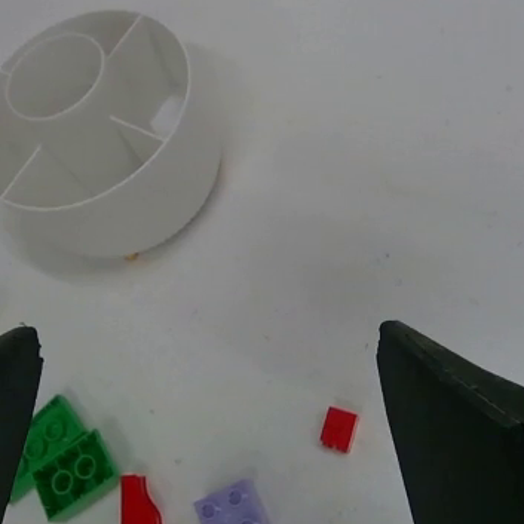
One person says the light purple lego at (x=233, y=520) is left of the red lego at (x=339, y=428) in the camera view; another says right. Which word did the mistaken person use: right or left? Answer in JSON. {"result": "right"}
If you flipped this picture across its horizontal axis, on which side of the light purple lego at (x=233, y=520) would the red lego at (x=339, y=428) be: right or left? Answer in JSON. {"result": "right"}
